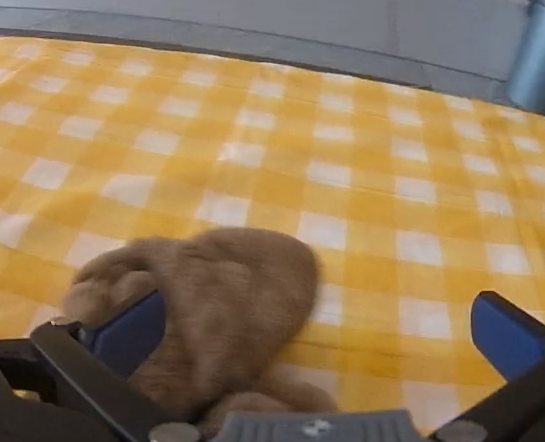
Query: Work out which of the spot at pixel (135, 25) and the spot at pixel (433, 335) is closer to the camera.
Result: the spot at pixel (433, 335)
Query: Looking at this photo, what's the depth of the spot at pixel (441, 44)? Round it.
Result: 1.4 meters
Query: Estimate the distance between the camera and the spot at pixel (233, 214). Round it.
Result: 0.3 meters
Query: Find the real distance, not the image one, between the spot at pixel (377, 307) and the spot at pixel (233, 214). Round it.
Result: 0.1 meters
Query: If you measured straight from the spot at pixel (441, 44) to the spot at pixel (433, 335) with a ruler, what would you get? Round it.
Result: 1.4 meters
